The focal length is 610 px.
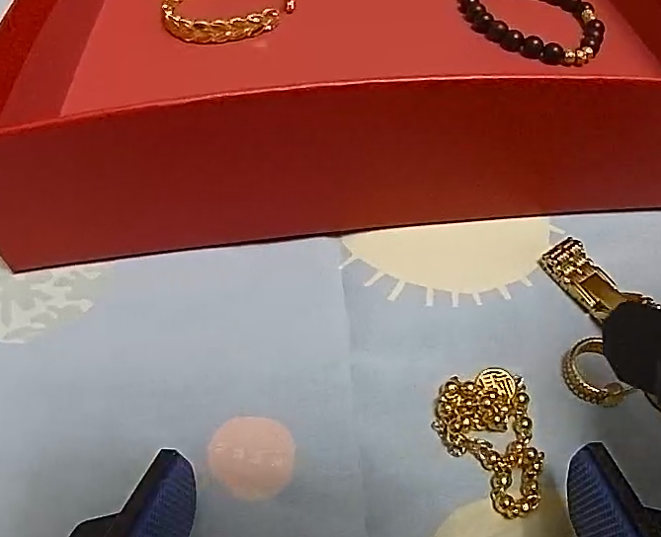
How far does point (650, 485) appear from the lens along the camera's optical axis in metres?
0.121

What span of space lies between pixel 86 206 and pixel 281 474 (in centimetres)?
8.0

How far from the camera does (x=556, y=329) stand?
0.148 m

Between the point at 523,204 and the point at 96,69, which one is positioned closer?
the point at 523,204

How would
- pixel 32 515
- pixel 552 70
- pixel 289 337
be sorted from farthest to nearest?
pixel 552 70 → pixel 289 337 → pixel 32 515

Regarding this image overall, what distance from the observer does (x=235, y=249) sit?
6.44 inches

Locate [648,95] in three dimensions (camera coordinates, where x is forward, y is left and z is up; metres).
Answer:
(0.132, -0.077, 0.044)

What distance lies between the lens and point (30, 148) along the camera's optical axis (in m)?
0.127

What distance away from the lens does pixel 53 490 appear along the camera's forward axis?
0.123 meters

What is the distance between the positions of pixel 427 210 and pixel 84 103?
0.132 metres

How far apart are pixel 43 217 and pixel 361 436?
3.78 inches

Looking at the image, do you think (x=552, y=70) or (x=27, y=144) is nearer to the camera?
(x=27, y=144)

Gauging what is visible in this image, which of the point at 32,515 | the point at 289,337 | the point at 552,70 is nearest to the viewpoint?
the point at 32,515

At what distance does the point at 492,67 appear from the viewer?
0.700ft

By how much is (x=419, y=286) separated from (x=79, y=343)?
8.9cm

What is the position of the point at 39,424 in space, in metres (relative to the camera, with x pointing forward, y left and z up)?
(0.133, 0.071, -0.036)

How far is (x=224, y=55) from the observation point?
220 mm

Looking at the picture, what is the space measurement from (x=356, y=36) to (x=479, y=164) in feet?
0.345

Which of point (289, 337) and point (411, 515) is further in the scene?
point (289, 337)

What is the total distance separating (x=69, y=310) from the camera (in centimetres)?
15.2

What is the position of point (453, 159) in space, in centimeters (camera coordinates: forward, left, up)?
(14.6, -3.0, 2.7)

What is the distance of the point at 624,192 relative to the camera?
161mm

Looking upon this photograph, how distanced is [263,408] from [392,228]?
0.062 metres
